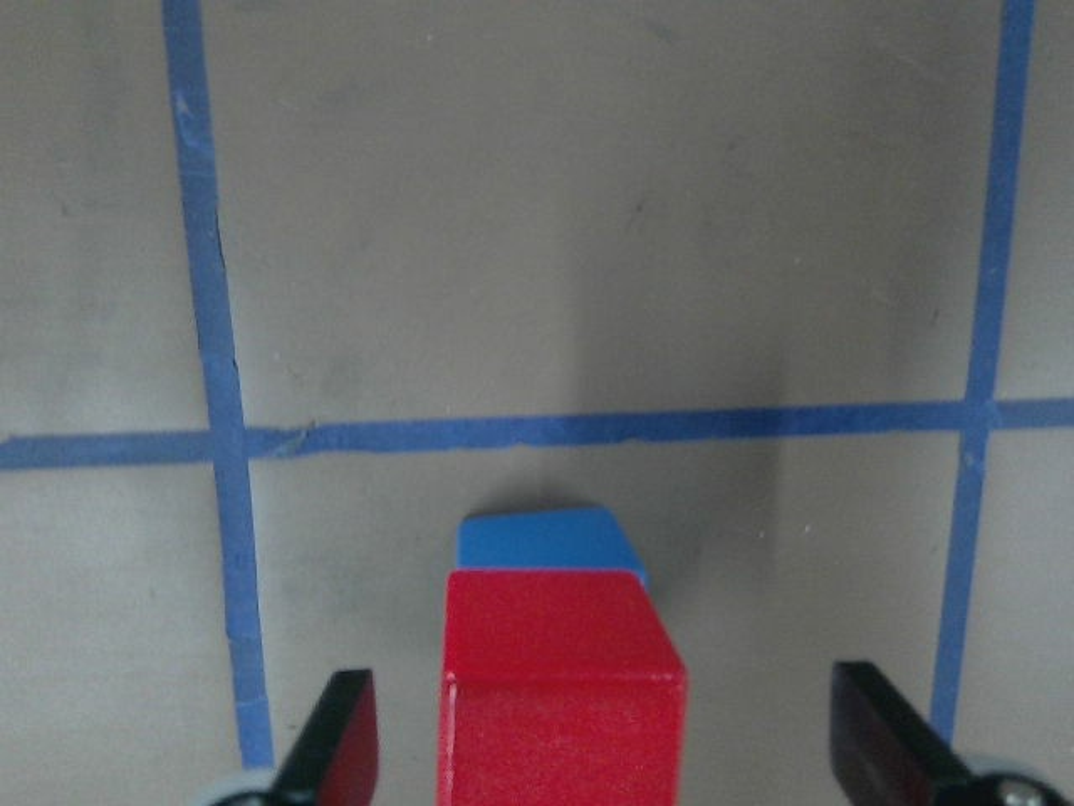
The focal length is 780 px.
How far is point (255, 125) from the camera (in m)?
0.213
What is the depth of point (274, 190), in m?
0.217
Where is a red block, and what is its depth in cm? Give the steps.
Pixel: (564, 672)
Endpoints: (442, 688), (685, 688)
Span in the image = 685 − 442 = 243 px
Real span ≈ 4.7 cm
Depth = focal length × real span ÷ span in the image = 780 × 4.7 ÷ 243 = 15.1 cm
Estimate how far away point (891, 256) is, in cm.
23.9
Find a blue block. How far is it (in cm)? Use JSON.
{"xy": [564, 538], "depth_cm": 22.3}
